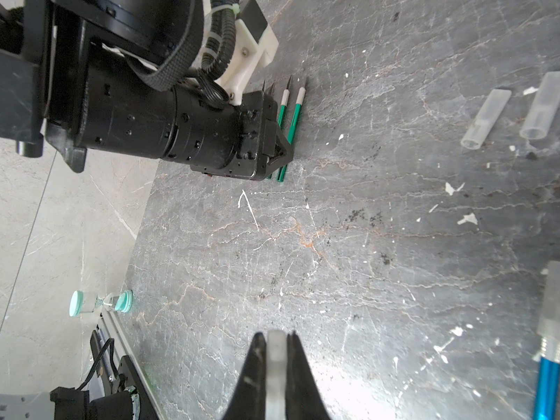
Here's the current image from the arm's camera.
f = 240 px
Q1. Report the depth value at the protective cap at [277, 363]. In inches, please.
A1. Depth: 3.3 in.

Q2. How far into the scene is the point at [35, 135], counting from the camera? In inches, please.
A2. Its depth is about 4.5 in.

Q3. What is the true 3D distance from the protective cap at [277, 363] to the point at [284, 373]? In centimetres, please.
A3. I get 0.4 cm.

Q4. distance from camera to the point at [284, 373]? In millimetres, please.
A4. Looks like 83 mm.

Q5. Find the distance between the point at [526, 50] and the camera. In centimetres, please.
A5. Around 16.8 cm.

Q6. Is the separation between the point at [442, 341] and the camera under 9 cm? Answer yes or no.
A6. No

